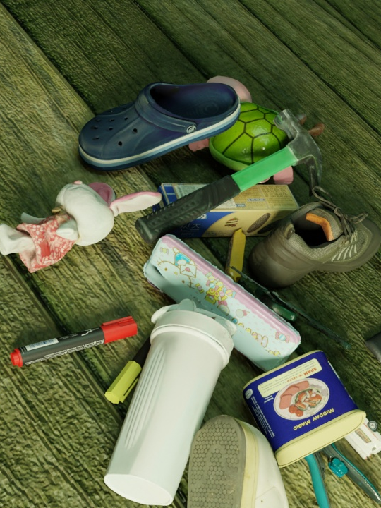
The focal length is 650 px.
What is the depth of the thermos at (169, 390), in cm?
70.3
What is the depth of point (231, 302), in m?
0.769
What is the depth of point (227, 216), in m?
0.906
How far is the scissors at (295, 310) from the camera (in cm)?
80.8
